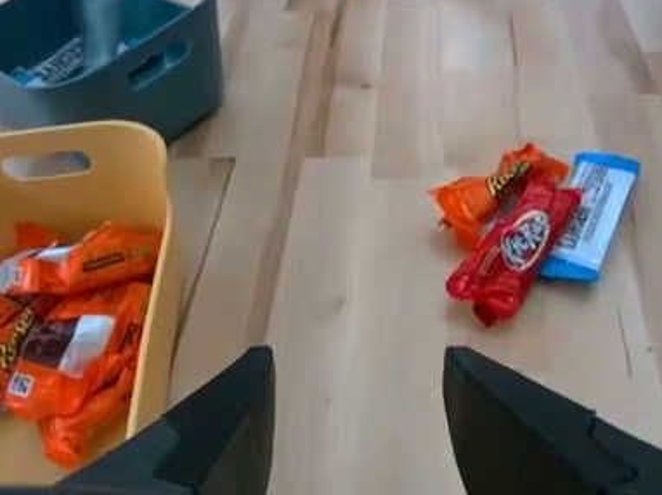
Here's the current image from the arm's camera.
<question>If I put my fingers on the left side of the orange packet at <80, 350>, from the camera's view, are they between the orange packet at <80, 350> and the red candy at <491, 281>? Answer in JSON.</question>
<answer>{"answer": "no"}</answer>
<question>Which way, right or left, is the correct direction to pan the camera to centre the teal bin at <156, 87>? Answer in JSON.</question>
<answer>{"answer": "left"}</answer>
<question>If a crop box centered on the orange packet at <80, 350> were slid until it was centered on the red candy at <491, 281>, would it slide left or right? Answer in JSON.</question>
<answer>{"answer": "right"}</answer>
